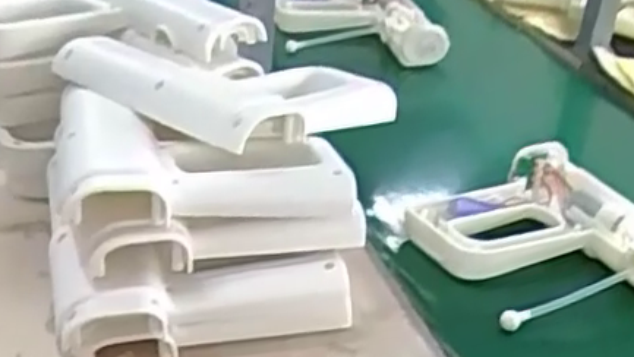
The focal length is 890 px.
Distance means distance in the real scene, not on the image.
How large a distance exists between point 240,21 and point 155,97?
11.2 centimetres

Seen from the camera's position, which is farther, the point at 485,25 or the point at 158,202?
the point at 485,25

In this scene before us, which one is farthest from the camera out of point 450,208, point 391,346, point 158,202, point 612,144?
point 612,144

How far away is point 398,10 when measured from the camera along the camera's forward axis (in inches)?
44.46

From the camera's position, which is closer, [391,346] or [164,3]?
[391,346]

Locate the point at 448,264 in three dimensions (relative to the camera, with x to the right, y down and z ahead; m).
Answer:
(0.102, 0.066, 0.693)

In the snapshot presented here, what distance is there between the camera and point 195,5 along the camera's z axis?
2.426ft

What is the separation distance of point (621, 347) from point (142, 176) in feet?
1.191

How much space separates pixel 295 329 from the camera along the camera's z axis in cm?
59.8

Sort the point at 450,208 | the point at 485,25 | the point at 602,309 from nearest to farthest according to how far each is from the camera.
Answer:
the point at 602,309, the point at 450,208, the point at 485,25

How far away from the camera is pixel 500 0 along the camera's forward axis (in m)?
1.275

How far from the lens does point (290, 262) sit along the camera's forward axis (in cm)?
58.3

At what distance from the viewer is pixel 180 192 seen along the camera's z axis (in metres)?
0.561

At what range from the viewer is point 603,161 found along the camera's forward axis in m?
1.034

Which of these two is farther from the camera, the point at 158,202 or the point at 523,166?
the point at 523,166

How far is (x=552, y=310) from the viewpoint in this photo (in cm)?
66.1

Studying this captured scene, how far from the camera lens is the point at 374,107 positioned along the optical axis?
701 mm

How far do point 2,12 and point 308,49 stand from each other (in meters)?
0.445

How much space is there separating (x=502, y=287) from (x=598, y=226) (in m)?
0.107

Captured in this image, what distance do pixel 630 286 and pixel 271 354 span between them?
28.1cm

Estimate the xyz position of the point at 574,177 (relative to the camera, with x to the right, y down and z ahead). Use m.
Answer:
(0.229, -0.001, 0.792)

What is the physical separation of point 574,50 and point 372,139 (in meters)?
0.277

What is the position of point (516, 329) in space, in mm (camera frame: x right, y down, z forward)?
(144, 109, 646)
